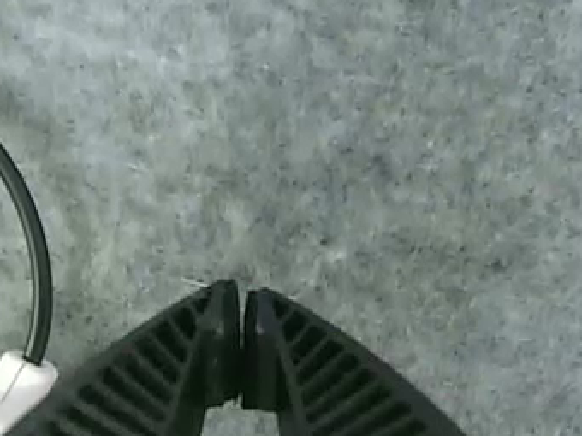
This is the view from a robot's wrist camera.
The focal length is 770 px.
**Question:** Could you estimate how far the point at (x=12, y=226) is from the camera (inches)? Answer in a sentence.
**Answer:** The camera is 6.0 inches from the point at (x=12, y=226).

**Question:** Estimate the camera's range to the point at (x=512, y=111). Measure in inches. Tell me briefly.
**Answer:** 6.2 inches from the camera.

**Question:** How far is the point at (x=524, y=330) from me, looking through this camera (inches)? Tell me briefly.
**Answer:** Roughly 6.2 inches.

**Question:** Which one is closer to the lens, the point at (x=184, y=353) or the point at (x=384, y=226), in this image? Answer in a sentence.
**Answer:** The point at (x=184, y=353) is nearer the lens.

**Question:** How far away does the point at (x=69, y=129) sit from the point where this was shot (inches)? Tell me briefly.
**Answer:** 6.0 inches, roughly.

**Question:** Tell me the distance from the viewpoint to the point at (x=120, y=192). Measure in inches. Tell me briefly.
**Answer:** Approximately 6.0 inches.

